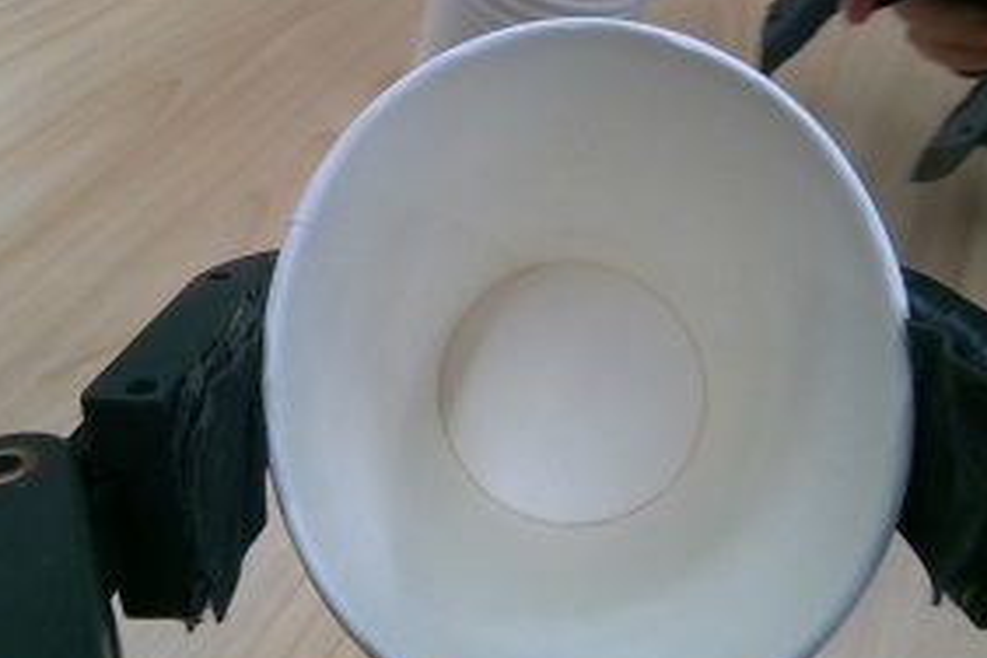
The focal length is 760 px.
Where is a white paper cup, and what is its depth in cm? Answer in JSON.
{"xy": [586, 365], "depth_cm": 11.9}
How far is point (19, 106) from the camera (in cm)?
28.1
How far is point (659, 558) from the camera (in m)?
0.097
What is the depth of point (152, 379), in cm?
7.0
